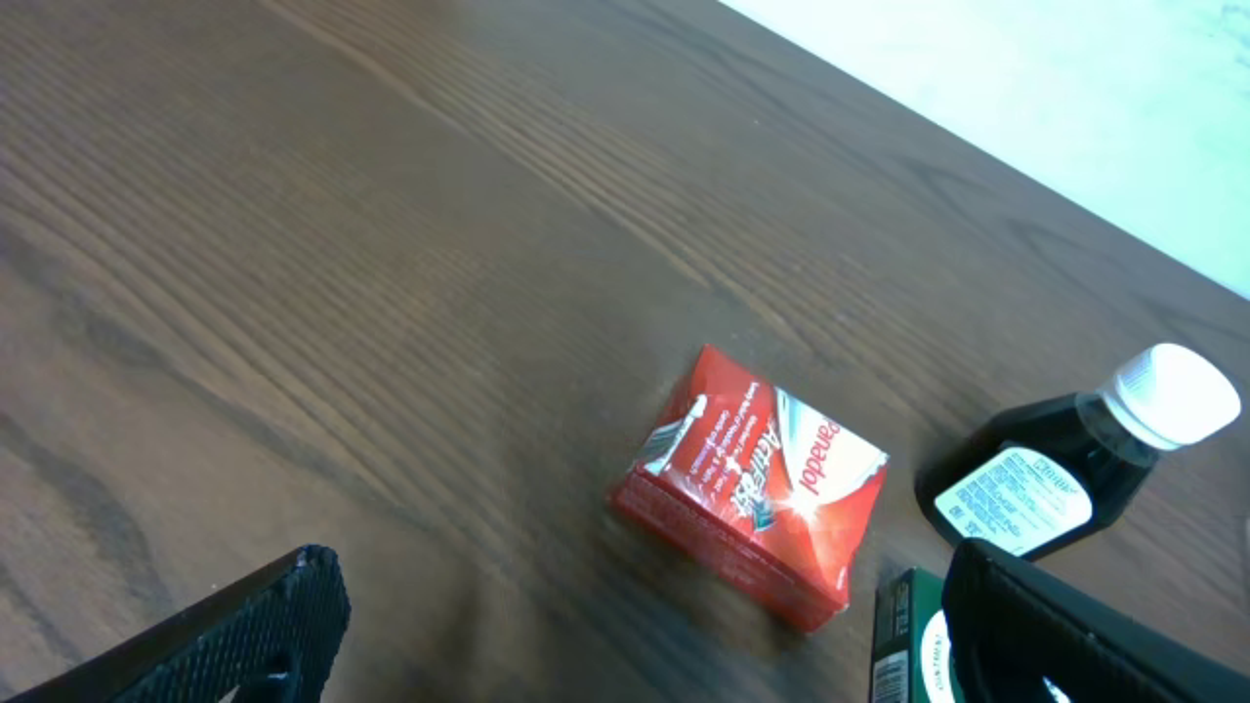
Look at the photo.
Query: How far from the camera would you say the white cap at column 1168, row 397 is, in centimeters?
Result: 19.5 cm
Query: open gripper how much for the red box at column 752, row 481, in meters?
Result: 0.081 m
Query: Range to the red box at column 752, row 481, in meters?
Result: 0.219 m
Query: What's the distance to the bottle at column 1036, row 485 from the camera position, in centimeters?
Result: 23.1 cm
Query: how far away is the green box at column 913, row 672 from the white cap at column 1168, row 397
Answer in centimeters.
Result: 11.8 cm
